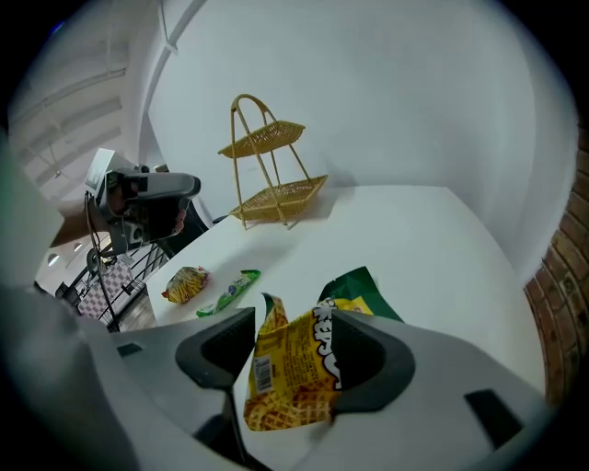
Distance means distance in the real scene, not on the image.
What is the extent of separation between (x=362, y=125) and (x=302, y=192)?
30.4 centimetres

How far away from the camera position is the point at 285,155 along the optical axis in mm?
549

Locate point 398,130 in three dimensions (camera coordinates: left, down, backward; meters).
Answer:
(-0.316, -0.337, -0.300)

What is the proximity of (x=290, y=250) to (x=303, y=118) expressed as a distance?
506 mm

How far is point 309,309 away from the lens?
0.15 m

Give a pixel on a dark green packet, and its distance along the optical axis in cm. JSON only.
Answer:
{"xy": [368, 287], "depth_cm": 13.6}

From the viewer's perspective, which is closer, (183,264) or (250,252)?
(250,252)

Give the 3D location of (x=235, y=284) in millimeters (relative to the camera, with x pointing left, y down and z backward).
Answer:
(86, 64, -188)

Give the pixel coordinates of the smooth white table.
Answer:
(433, 247)

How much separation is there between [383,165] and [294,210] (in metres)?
0.36

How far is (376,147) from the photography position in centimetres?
36.7

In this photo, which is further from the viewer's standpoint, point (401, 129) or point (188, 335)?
point (401, 129)

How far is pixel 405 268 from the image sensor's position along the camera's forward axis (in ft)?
0.49

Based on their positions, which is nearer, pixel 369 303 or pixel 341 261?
pixel 369 303

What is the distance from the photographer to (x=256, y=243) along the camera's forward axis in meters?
0.30

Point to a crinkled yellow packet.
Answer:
(285, 373)

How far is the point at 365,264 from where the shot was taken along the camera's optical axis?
0.577 feet

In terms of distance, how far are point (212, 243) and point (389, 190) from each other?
0.55 metres

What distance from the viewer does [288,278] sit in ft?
0.64

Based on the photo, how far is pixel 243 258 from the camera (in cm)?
26.9

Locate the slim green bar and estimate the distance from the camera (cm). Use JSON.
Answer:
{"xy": [228, 291], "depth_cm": 18.0}
